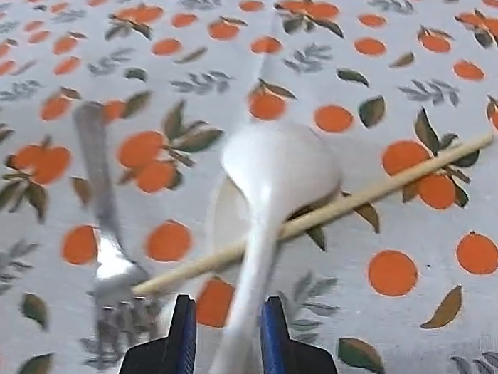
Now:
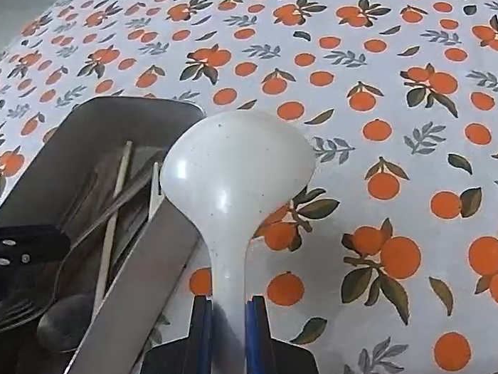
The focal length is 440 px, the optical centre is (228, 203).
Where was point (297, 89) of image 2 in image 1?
[16, 50]
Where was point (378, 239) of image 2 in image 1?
[36, 153]
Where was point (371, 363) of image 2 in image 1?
[4, 264]
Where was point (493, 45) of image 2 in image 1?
out of view
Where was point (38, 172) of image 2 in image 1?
out of view
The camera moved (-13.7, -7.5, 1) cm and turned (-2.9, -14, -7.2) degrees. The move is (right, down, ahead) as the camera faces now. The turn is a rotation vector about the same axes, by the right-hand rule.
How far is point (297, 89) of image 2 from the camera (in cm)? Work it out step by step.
Match in image 1: (16, 50)
Lens distortion: too large to triangulate
Depth by eye ≈ 35.0 cm
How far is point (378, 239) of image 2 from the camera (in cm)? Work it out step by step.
Match in image 1: (36, 153)
Lens distortion: too large to triangulate
Depth by eye ≈ 25.1 cm
